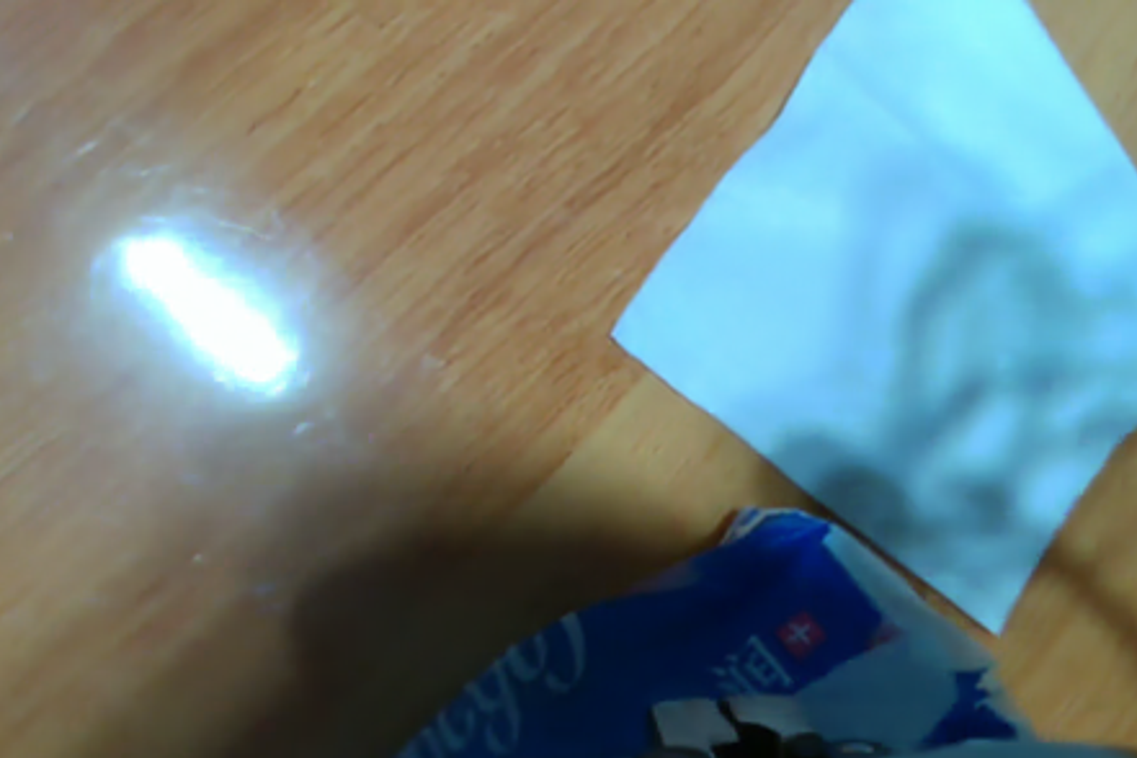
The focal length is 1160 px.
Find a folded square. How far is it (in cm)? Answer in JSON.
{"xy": [932, 297], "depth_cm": 26.9}
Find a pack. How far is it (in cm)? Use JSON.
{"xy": [635, 684], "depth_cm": 22.6}
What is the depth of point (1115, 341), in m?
0.28
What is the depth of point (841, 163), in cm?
26.3
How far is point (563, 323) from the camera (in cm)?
25.1
